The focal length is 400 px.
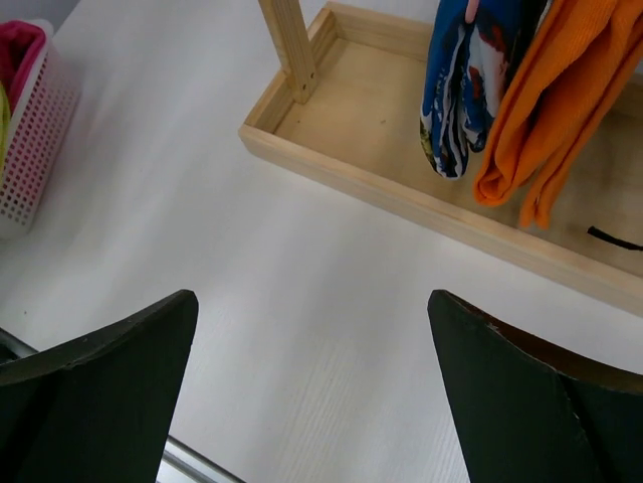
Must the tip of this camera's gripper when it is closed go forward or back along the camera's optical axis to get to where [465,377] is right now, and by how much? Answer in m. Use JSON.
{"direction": "back", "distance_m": 0.035}

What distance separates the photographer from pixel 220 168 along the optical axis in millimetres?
547

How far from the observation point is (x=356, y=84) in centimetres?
54.4

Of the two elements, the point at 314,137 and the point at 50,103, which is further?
the point at 50,103

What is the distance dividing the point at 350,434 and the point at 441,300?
1.034 ft

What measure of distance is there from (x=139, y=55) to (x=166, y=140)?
19.7cm

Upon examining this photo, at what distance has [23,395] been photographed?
0.06 meters

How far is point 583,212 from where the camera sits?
425 mm

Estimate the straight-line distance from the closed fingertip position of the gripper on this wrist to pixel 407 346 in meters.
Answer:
0.30

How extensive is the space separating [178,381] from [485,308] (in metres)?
0.36

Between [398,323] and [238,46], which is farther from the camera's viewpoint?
[238,46]

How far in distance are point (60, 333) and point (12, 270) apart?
0.14 meters

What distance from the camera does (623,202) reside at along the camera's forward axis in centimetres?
42.0

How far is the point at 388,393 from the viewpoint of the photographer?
0.41 meters

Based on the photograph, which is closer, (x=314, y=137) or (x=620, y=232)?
(x=620, y=232)

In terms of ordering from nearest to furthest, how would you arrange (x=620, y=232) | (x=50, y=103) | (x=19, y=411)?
(x=19, y=411) < (x=620, y=232) < (x=50, y=103)

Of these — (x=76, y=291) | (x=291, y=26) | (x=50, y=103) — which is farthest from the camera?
(x=50, y=103)

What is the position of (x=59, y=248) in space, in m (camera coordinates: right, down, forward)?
(-0.373, 0.004, 0.555)

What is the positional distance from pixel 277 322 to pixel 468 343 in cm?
36.2

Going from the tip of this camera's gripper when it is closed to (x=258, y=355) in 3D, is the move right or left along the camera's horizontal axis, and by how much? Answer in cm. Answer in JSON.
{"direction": "left", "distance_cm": 6.8}

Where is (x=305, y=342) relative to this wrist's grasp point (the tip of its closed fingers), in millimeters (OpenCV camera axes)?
(-14, 89, 293)

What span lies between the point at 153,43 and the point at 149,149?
8.53 inches

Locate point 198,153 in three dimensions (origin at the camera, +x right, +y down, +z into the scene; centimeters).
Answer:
(-17.6, -13.1, 56.3)

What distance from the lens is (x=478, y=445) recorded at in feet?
0.34

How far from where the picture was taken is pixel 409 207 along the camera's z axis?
436 mm

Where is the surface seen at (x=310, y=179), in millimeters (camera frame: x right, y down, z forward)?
(-14, -84, 511)

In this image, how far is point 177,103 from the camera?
23.81 inches
